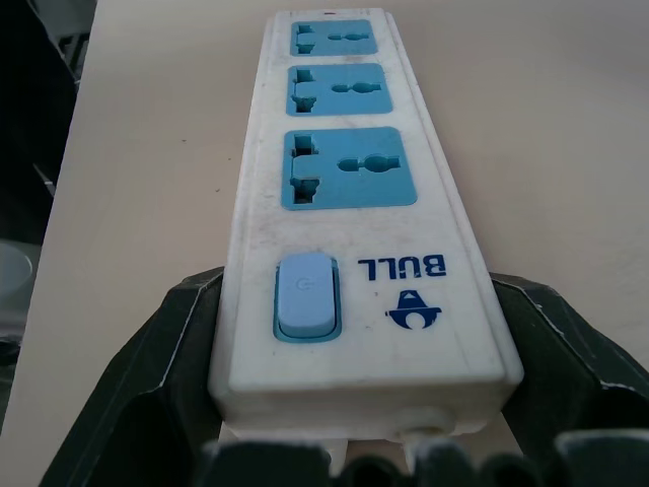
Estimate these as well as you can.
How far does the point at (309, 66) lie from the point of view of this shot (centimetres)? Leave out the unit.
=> 14
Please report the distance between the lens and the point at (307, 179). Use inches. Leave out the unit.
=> 4
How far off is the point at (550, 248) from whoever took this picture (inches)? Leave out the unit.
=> 5
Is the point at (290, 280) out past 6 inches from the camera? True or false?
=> False
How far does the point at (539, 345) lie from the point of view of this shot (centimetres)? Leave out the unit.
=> 7
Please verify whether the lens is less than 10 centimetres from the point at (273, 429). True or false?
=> True
